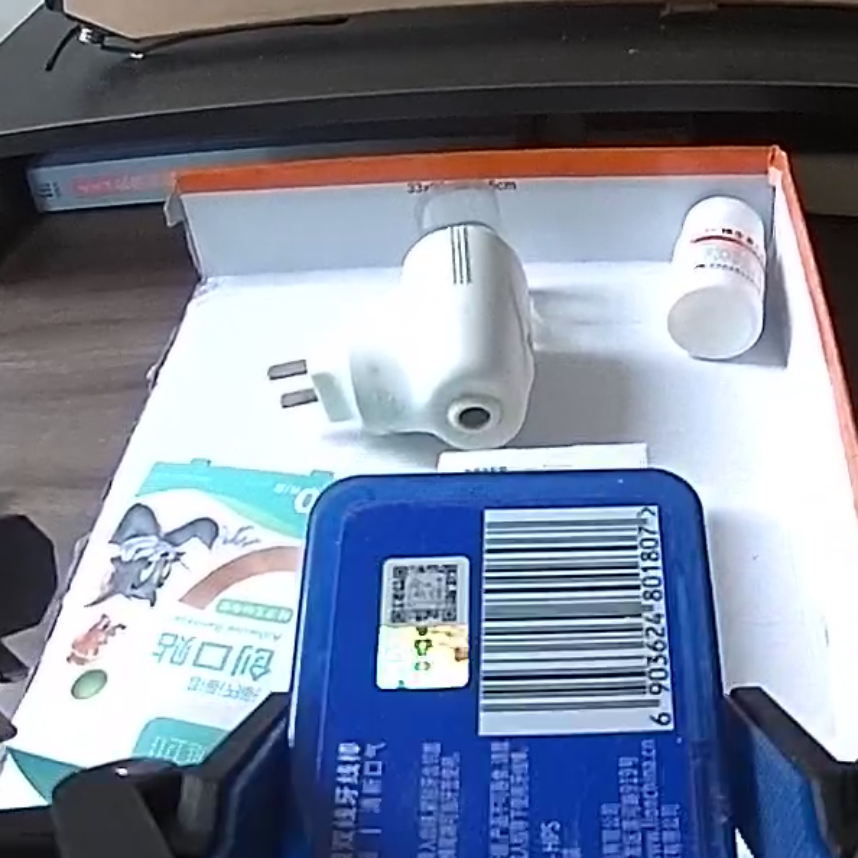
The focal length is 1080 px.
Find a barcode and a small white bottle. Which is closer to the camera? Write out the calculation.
Barcode: pixel (519, 718), depth ~ 12.2 cm
Small white bottle: pixel (720, 282), depth ~ 33.7 cm
Depths: 12.2 < 33.7
Answer: barcode
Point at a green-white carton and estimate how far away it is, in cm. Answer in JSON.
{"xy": [172, 617], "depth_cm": 26.0}
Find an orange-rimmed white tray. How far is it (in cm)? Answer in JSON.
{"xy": [850, 488], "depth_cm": 25.6}
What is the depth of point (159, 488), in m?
0.293
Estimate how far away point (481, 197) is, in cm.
38.4
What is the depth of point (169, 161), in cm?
44.8
